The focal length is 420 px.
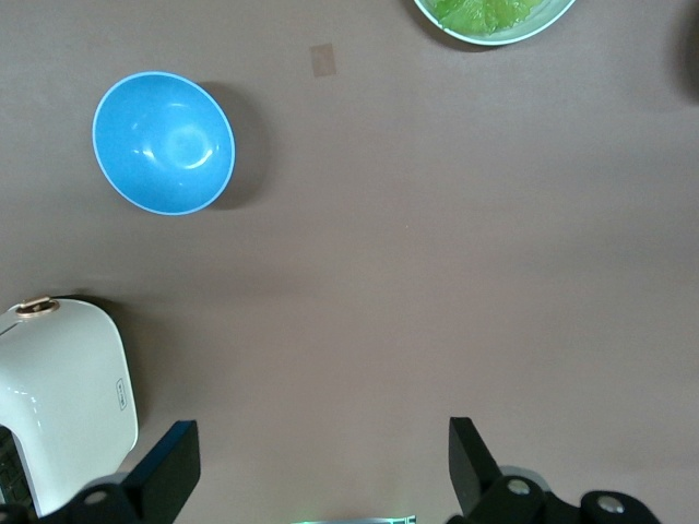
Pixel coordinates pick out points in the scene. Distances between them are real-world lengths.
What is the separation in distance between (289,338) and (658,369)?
0.50 metres

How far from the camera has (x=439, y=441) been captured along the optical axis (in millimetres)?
603

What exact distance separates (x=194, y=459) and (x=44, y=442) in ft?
1.17

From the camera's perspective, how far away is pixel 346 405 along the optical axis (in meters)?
0.58

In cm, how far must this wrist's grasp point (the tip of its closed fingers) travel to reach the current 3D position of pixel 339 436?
46.3

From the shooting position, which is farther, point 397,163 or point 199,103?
point 397,163

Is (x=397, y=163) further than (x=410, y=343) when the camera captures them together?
No

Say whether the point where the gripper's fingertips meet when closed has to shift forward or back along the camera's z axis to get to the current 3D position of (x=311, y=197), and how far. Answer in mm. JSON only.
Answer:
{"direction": "forward", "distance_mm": 318}

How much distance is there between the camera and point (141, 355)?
540 mm

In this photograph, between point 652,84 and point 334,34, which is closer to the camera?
point 334,34

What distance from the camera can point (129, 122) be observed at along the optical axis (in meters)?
0.42

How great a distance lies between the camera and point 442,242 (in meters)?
0.51

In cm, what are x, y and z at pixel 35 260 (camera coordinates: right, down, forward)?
(-37.3, -0.7, 49.3)

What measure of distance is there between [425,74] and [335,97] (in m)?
0.10

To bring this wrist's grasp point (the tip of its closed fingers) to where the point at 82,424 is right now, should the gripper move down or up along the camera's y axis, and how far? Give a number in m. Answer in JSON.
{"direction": "down", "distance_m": 0.104}

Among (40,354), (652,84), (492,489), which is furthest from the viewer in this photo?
(652,84)

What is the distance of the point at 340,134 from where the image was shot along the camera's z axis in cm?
46.1

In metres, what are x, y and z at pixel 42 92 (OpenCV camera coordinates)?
(-0.323, -0.181, 0.436)

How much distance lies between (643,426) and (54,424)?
2.434 ft

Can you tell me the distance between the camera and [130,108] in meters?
0.41

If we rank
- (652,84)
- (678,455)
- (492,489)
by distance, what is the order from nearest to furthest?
(492,489) → (652,84) → (678,455)

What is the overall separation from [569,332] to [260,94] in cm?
47.9

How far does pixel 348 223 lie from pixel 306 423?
288mm

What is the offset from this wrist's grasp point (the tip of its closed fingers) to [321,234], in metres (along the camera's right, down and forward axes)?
(-0.026, -0.100, 0.332)

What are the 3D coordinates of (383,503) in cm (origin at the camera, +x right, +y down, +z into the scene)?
(4.7, 36.0, 63.9)

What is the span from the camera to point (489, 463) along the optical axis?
0.12m

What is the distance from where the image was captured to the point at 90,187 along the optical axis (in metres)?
0.47
